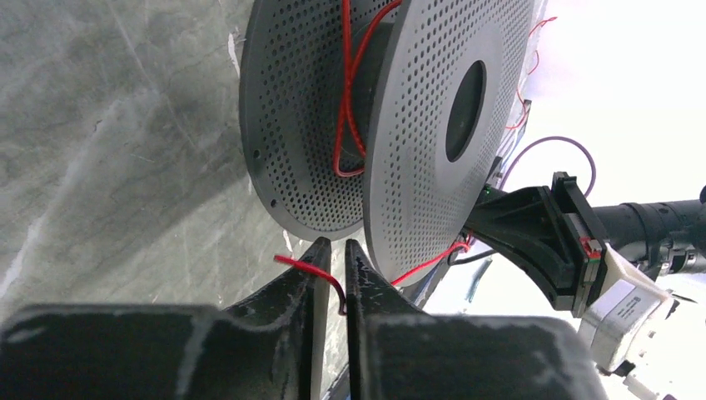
the black perforated plastic spool at (312, 200) approach-axis distance ahead of gripper:
56mm
the black perforated plastic spool at (312, 200) L-R distance from jaws:
Left 18mm
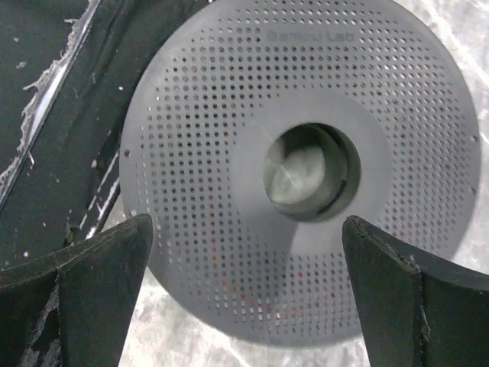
the perforated spool at (268, 64) approach-axis distance ahead of gripper:
68mm
the perforated spool at (268, 64) L-R distance from jaws:
Right 10mm
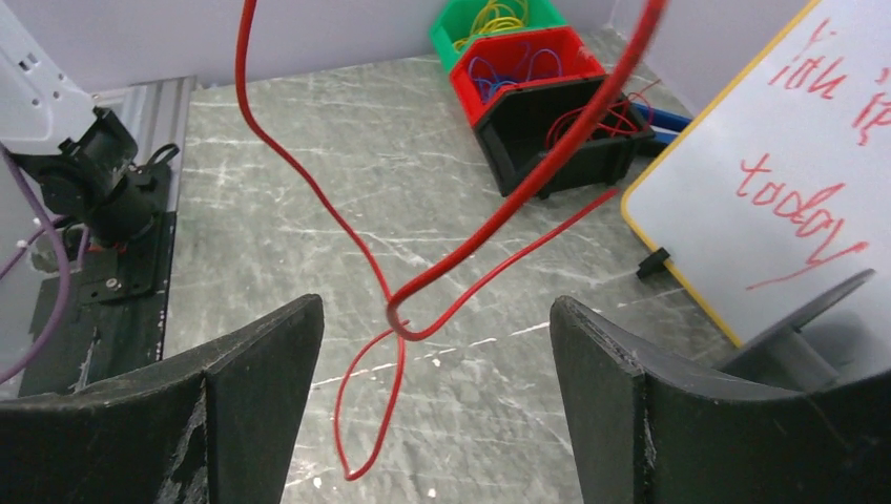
the whiteboard at (759, 198) approach-axis distance ahead of gripper:
224mm
the whiteboard at (759, 198) L-R distance from jaws:
Right 286mm
